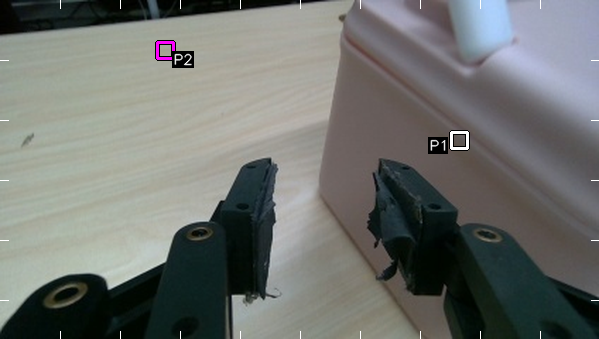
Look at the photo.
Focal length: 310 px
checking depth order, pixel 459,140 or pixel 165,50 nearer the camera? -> Comparing how far pixel 459,140 and pixel 165,50 are from the camera, the nearer is pixel 459,140.
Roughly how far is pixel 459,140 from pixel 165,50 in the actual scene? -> The distance of pixel 459,140 from pixel 165,50 is about 37.8cm.
